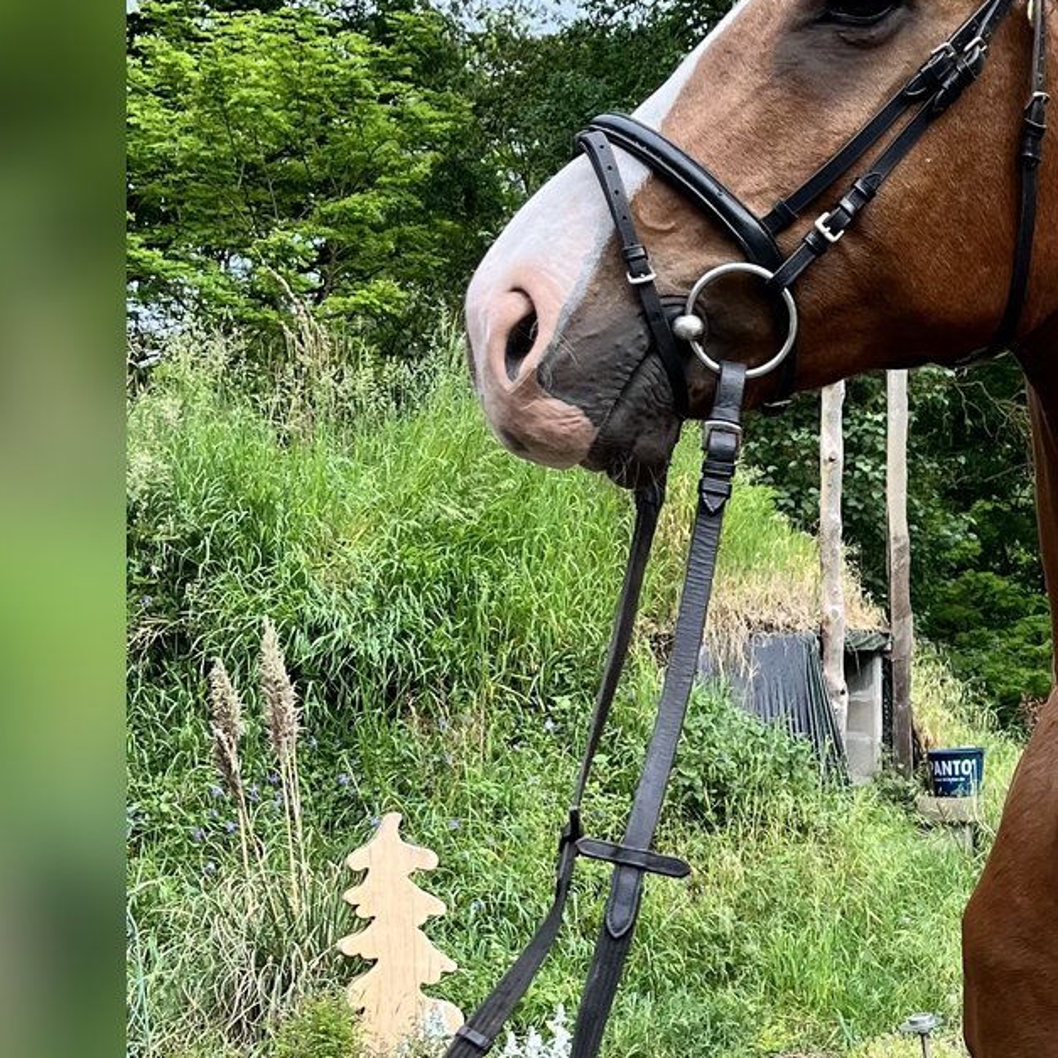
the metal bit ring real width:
0.070 m
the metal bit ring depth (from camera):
1.038 m
